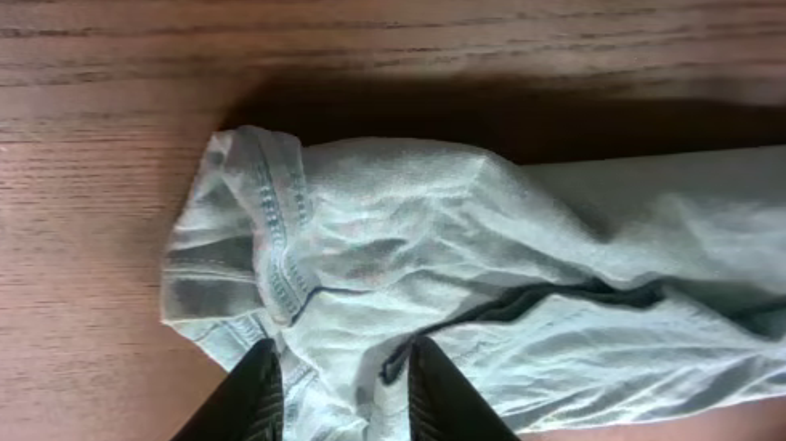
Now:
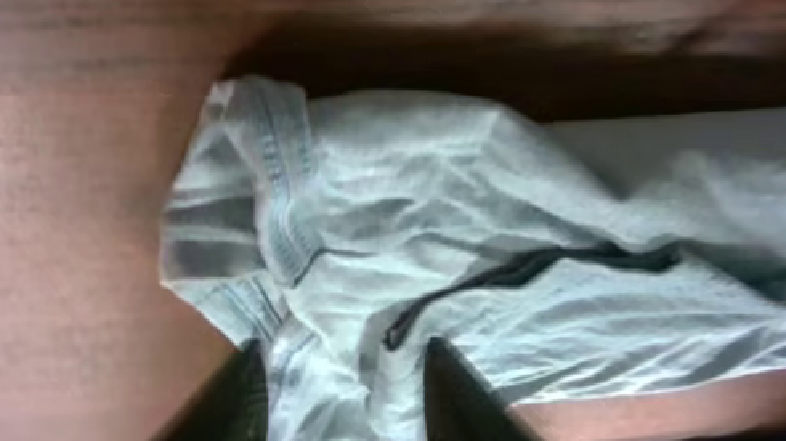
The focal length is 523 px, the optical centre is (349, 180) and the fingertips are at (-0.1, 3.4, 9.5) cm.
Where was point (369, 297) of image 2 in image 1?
[365, 332]
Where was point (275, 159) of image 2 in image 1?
[272, 206]
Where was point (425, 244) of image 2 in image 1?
[419, 281]
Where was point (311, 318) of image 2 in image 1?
[309, 353]
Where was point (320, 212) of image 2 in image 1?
[316, 253]
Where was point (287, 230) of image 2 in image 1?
[285, 271]
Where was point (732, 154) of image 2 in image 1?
[710, 195]
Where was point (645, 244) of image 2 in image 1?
[630, 282]
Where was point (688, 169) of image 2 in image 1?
[668, 209]
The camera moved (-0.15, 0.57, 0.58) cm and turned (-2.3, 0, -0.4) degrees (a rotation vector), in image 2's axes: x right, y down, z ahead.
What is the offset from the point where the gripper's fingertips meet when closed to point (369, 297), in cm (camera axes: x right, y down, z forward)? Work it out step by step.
Match in image 1: (365, 332)
Lens distortion: small, but the parallax is too slight for a reliable depth
Depth ≈ 15.9 cm
Right of the camera = (x − centre x) × depth / focal length = (369 − 349) × 15.9 / 523 = 0.6 cm
Down from the camera = (y − centre y) × depth / focal length = (297 − 180) × 15.9 / 523 = 3.6 cm
From the fingertips = (right, down, depth) − fingertips = (0.6, 3.6, 15.9) − (-0.1, 3.4, 9.5) = (0.7, 0.2, 6.4) cm
If I closed now, would that point be between the fingertips? no
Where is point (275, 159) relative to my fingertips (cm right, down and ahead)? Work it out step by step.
Match in image 1: (272, 206)
Lens distortion: small
Corrected for the turn = (272, 206) rotated by (2.3, 0, 0.4) degrees = (272, 184)
Shift in y = 184 − 159 = 25 px
Pixels from centre = 184 − 180 = 4 px
Depth = (focal length × move down − pixels from centre × move ahead) / shift = (523 × 0.57 − 4 × 0.58) / 25 = (298.11 − 2.32) / 25 = 295.79 / 25 = 11.8 cm
Right of the camera = (x − centre x) × depth / focal length = (275 − 349) × 11.8 / 523 = -1.7 cm
Down from the camera = (y − centre y) × depth / focal length = (159 − 180) × 11.8 / 523 = -0.5 cm
From the fingertips = (right, down, depth) − fingertips = (-1.7, -0.5, 11.8) − (-0.1, 3.4, 9.5) = (-1.6, -3.9, 2.3) cm
If I closed now, would that point be between the fingertips? no
